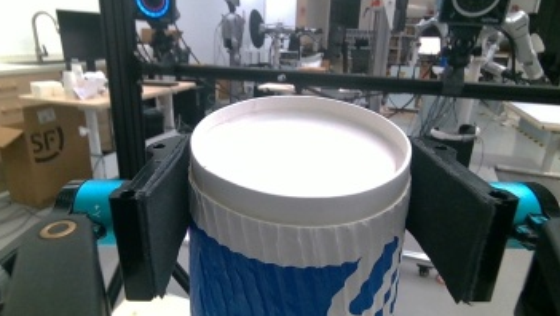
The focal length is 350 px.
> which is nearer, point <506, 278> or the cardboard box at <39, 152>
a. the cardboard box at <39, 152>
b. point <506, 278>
b.
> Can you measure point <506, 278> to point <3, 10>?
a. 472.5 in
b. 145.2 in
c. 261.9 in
b.
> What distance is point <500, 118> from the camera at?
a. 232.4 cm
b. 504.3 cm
b.
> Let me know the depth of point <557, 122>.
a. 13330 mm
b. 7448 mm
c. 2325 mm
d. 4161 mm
c.
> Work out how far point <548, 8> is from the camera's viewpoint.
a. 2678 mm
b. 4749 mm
b.
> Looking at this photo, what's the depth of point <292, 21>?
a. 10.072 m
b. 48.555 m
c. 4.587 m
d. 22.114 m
c.
